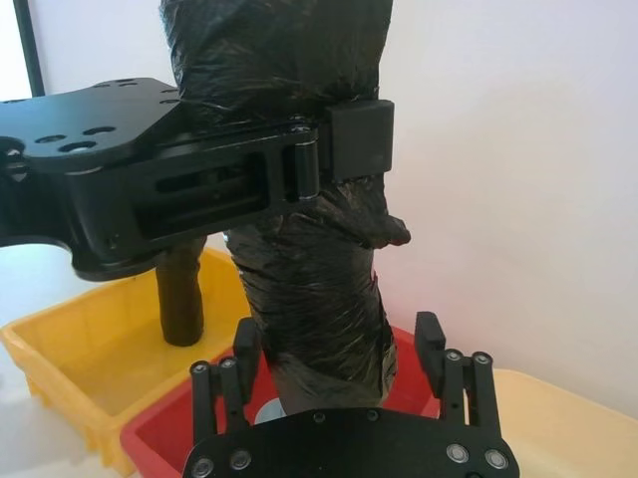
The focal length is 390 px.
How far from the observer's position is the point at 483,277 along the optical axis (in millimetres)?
379

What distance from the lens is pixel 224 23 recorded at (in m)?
0.096

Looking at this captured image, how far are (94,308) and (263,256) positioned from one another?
391 millimetres

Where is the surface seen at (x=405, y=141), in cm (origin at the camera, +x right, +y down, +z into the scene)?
(8.8, -9.6, 38.5)

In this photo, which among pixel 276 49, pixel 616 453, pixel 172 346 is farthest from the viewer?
pixel 172 346

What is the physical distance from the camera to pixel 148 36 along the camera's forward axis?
536mm

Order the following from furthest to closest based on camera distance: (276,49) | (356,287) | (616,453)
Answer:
1. (616,453)
2. (356,287)
3. (276,49)

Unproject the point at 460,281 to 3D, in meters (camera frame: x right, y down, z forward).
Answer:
(0.147, 0.043, 0.398)

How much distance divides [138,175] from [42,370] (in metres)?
0.339

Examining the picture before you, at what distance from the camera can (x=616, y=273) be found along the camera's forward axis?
0.992 feet

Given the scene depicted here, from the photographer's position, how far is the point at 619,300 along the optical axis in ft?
1.010

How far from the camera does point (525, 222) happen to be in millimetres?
335

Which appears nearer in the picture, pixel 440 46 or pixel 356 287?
pixel 356 287

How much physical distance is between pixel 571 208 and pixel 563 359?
5.62 inches

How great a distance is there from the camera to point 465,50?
12.46 inches

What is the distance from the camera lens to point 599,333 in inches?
12.84

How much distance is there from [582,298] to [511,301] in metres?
0.058

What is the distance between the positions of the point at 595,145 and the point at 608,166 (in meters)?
0.018

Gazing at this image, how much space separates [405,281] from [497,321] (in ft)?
0.342

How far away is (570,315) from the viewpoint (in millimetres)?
337

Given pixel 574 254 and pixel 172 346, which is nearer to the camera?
pixel 574 254

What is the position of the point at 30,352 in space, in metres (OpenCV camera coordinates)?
(-0.256, 0.101, 0.349)

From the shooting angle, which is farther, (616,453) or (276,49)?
(616,453)
